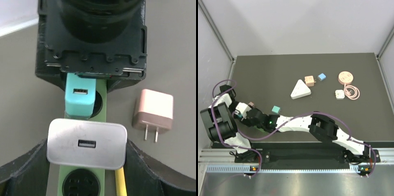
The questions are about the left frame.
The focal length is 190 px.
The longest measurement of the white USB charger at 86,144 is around 5.2cm.
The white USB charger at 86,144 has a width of 3.1cm.
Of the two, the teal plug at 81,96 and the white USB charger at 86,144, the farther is the teal plug.
